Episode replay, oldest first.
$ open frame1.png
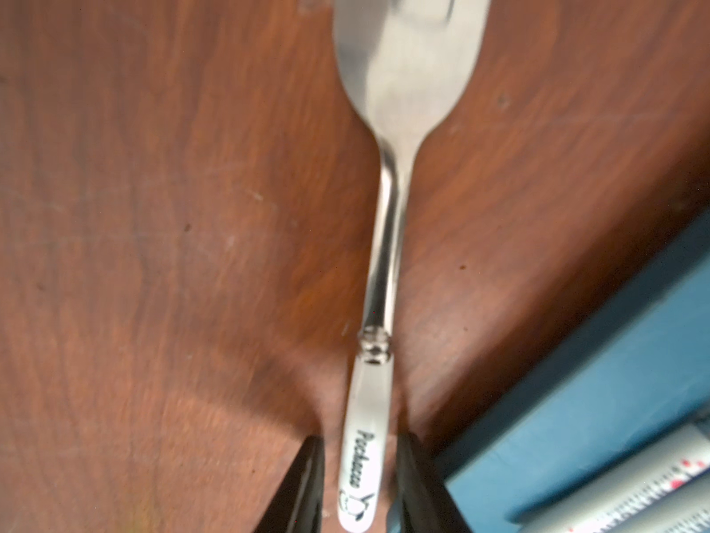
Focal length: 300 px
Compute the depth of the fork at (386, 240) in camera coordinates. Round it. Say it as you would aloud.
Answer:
six centimetres
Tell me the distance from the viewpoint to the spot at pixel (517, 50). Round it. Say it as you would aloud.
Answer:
five centimetres
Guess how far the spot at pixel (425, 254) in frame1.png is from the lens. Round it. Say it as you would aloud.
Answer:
six centimetres
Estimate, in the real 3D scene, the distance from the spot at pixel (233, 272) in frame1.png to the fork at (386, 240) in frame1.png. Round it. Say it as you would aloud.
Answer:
three centimetres
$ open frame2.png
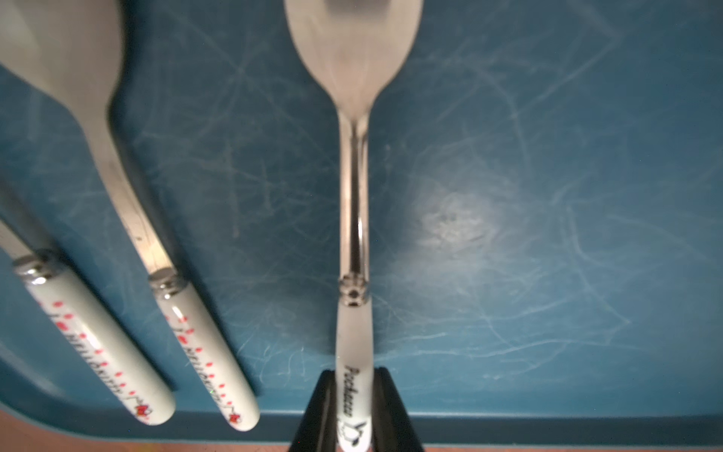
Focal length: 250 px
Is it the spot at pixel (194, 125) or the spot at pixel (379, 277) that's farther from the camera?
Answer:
the spot at pixel (379, 277)
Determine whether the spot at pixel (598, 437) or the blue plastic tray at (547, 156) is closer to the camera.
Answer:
the blue plastic tray at (547, 156)
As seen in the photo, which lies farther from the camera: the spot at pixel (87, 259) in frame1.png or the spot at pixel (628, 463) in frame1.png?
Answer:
the spot at pixel (628, 463) in frame1.png
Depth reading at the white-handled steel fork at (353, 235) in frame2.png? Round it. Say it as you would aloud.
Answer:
seven centimetres
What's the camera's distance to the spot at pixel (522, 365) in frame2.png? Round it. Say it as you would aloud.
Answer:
eleven centimetres
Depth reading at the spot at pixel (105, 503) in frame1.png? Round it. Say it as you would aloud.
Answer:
eleven centimetres
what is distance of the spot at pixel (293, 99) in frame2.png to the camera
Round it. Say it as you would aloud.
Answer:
six centimetres
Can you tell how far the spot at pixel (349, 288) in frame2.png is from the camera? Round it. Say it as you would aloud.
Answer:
seven centimetres
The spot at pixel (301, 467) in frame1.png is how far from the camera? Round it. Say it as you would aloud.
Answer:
eight centimetres
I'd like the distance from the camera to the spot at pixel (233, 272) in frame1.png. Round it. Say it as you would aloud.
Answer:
six centimetres
